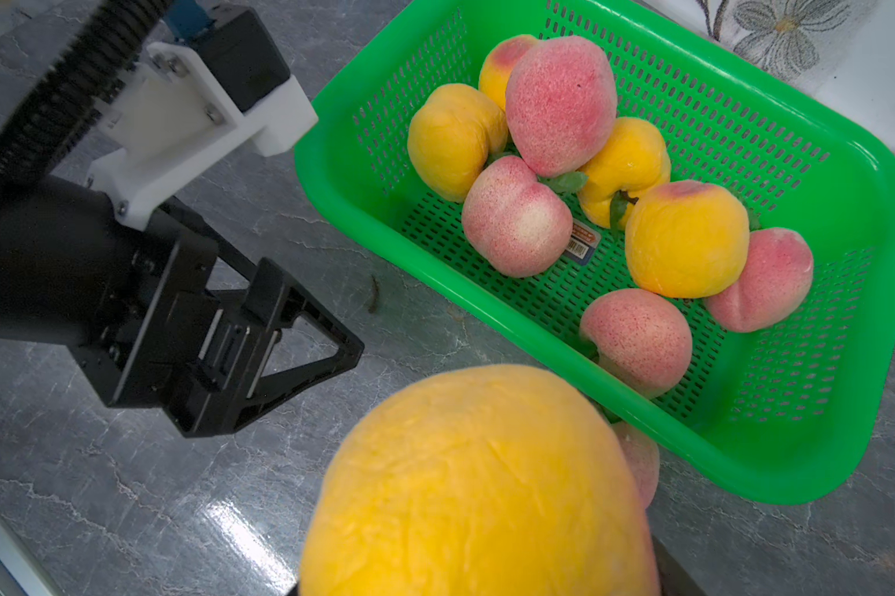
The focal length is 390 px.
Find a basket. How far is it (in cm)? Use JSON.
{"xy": [769, 473], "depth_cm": 20.9}
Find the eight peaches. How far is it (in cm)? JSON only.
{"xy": [684, 239], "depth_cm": 24.2}
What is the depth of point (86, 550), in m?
0.256
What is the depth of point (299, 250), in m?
0.332
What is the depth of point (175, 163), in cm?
15.2
